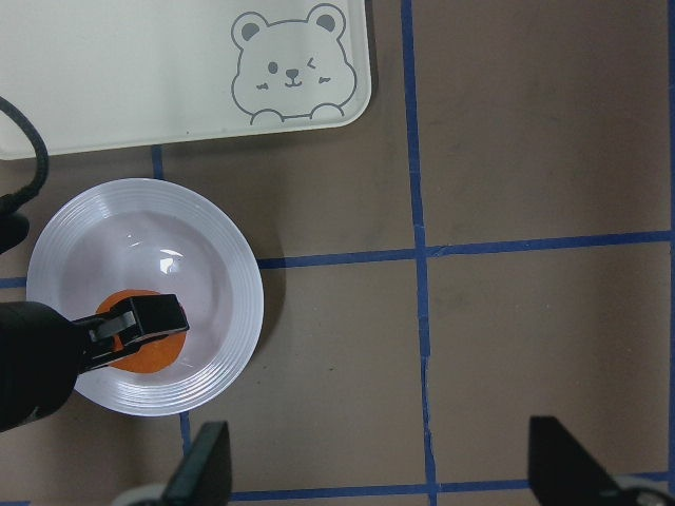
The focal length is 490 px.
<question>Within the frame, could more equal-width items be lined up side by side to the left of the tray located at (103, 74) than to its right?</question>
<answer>no</answer>
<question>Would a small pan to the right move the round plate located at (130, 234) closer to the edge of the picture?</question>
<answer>yes</answer>
